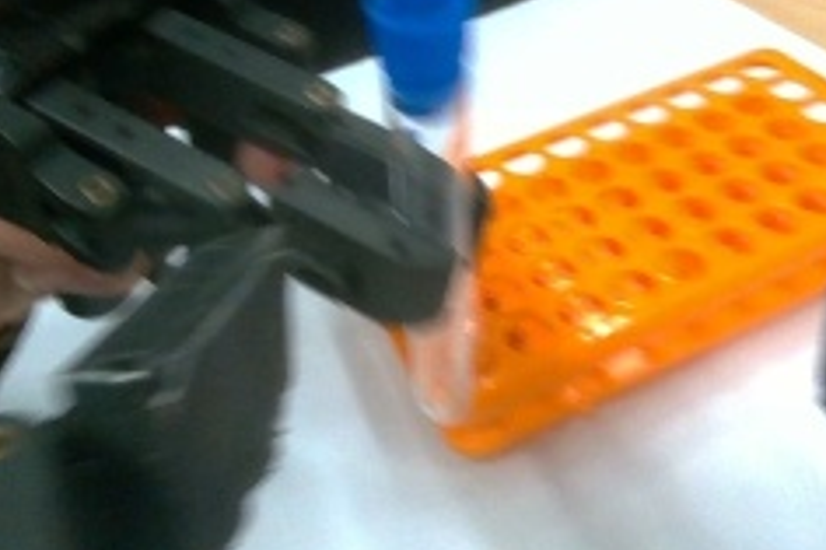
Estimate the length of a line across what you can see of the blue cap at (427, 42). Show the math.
Real size ≈ 1.4 cm
Endpoints: (372, 42), (463, 42)
Apparent size = 463 - 372 = 91 px
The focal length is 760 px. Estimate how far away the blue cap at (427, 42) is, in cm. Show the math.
Distance = focal length * real size / apparent size = 760 * 1.4 / 91 = 11.7 cm
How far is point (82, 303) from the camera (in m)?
0.232
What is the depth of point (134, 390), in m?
0.064
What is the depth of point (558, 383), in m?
0.275
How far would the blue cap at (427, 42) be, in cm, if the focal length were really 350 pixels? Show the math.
Distance = focal length * real size / apparent size = 350 * 1.4 / 91 = 5.4 cm
